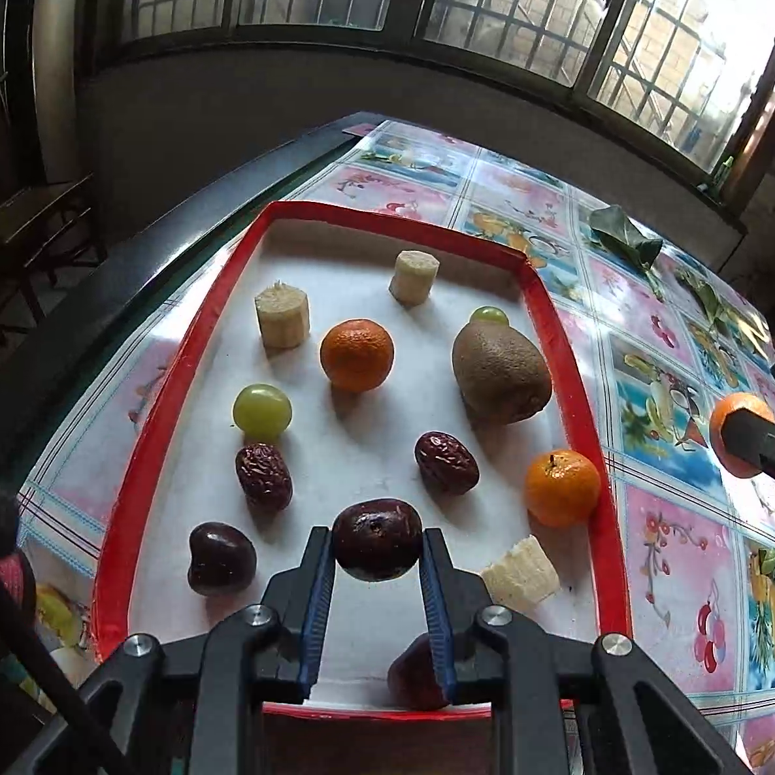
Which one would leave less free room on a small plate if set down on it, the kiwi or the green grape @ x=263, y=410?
The kiwi.
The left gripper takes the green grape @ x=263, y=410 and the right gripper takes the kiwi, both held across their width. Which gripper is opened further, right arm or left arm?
Right arm.
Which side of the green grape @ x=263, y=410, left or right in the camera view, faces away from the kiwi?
Left.
